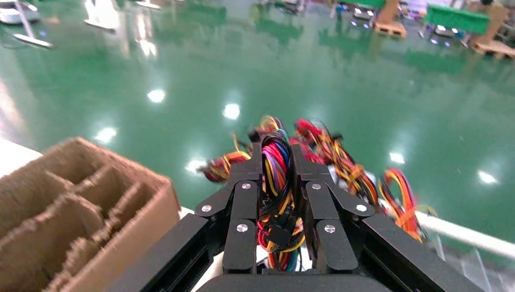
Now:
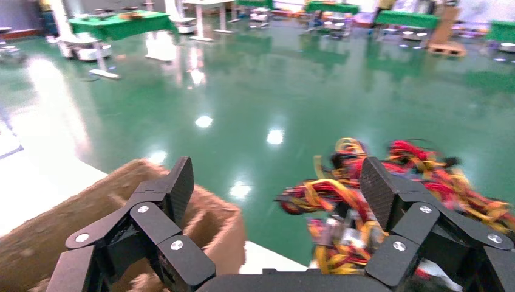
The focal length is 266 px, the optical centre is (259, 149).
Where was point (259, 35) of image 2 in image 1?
[212, 5]
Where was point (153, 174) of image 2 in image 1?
[91, 153]
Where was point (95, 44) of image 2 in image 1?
[17, 4]
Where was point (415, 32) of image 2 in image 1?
[363, 11]
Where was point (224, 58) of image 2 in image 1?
[175, 27]
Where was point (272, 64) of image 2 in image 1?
[227, 36]
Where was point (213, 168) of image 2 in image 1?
[165, 145]
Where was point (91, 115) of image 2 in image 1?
[22, 88]
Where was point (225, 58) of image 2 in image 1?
[176, 27]
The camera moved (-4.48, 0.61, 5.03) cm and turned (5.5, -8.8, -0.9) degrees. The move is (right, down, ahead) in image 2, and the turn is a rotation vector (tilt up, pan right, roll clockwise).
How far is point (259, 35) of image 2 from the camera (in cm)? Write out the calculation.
In image 1: (212, 5)
Lens distortion: small
Without the rotation = (212, 5) rotated by (-5.5, 8.8, 0.9) degrees = (256, 38)
Disparity in x = 256 - 259 = -3 px, too small to triangulate
Depth by eye ~ 500.8 cm
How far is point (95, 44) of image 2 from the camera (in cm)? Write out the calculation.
In image 1: (17, 4)
Lens distortion: small
Without the rotation = (17, 4) rotated by (-5.5, 8.8, 0.9) degrees = (93, 46)
Disparity in x = 93 - 95 = -2 px, too small to triangulate
Depth by eye ~ 321.8 cm
